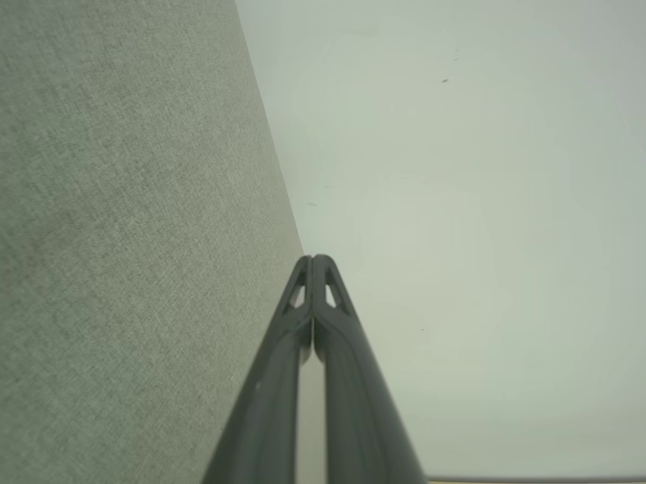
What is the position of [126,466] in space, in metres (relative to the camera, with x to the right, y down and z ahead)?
(-0.106, 0.122, 0.162)

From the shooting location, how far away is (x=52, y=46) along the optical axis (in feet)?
0.494

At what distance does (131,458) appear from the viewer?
0.544ft

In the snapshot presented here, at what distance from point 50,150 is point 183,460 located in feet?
0.662

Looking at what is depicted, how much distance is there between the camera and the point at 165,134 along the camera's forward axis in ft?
0.720

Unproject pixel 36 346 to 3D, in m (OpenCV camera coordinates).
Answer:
(-0.122, 0.045, 0.128)

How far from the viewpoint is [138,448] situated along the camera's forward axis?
6.74 inches

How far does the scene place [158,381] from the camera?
192mm

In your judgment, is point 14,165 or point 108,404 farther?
point 108,404

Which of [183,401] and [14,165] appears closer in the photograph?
[14,165]

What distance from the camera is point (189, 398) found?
21.6cm

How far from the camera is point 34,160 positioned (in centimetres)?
13.6

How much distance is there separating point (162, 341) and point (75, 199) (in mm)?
98

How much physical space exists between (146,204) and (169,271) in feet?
0.152

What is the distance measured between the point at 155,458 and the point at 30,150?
0.179m

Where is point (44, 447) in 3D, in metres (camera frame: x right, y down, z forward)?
(-0.120, 0.089, 0.126)

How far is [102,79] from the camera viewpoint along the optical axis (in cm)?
17.9

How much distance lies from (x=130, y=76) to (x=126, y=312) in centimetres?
14.5

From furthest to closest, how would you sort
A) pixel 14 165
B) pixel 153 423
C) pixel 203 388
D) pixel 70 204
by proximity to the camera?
pixel 203 388, pixel 153 423, pixel 70 204, pixel 14 165

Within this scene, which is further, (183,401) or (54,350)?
(183,401)

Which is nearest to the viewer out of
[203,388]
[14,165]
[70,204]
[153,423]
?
[14,165]

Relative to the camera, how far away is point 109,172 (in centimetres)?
17.6
